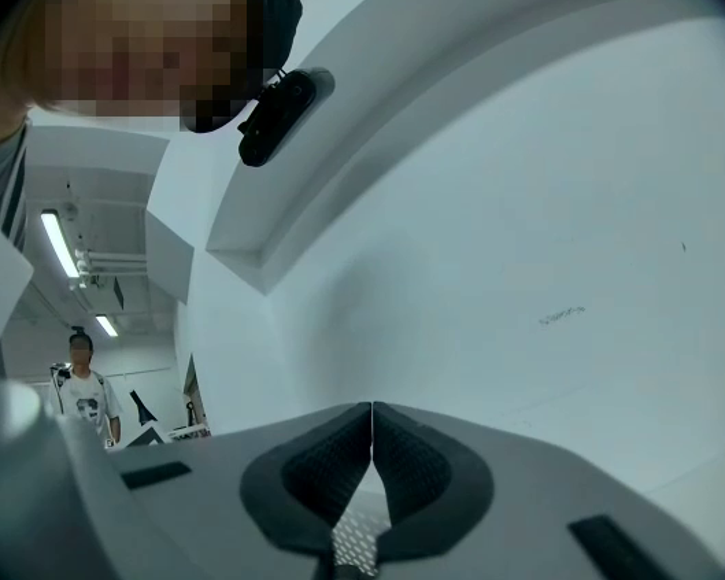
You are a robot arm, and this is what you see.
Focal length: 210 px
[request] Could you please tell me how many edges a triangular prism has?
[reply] Nine edges
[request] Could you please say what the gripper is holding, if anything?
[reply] Nothing, as far as can be seen
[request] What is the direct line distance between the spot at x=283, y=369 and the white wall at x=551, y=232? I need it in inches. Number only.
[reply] 23.4
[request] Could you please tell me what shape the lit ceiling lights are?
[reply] Long, narrow strips
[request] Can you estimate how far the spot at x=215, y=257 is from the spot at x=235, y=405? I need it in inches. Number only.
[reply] 15.1
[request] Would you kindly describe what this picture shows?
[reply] A wide-angle view past a gripper with dark fingertips shows a large pale surface, a person with a blurred face close to the camera at the top left, and another person standing in a room in the background.
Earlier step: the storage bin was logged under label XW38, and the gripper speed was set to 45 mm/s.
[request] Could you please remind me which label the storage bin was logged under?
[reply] XW38
